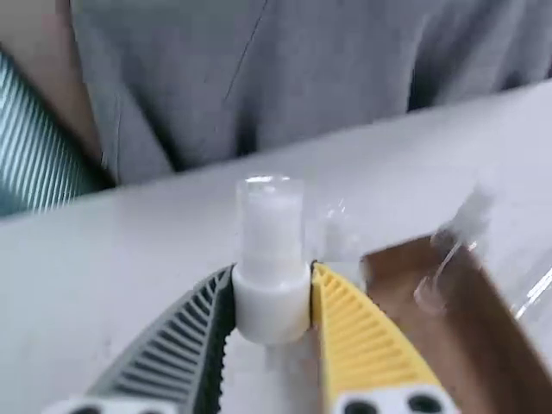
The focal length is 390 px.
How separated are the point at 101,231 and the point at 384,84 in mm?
373

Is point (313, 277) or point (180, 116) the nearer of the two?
point (313, 277)

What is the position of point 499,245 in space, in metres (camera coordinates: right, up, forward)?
(0.205, -0.034, 0.362)

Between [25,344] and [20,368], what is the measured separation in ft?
0.074

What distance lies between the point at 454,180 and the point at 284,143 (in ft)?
0.648

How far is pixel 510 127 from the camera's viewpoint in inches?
17.11

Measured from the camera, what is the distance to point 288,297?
0.113 m

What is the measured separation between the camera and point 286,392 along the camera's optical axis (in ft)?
1.080

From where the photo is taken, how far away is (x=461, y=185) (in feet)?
1.331

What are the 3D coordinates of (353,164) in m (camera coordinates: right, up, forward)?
(0.086, 0.050, 0.444)

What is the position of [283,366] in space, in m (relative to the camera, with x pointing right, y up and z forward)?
(0.005, -0.139, 0.341)

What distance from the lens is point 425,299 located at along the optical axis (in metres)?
0.342

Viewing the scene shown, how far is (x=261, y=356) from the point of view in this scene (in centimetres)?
34.9

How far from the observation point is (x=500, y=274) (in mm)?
345

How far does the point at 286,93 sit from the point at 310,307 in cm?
37.4

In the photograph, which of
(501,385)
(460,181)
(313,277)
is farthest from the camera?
(460,181)

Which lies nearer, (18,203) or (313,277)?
(313,277)

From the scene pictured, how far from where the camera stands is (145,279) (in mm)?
402

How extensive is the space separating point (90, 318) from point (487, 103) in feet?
1.614

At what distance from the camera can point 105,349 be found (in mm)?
367

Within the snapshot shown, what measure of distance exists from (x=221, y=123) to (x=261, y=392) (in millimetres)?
294

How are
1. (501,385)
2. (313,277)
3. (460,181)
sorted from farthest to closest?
1. (460,181)
2. (501,385)
3. (313,277)
